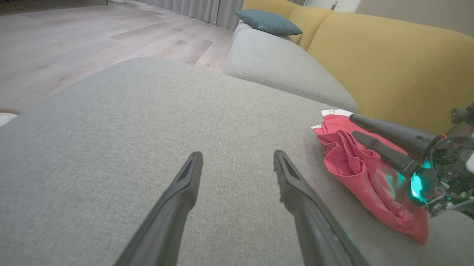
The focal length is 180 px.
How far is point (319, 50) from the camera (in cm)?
128.6
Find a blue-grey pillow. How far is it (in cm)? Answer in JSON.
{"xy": [269, 22], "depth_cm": 149.8}
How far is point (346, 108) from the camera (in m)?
0.682
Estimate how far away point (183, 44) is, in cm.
180.7
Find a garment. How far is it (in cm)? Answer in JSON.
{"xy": [377, 185], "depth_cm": 20.3}
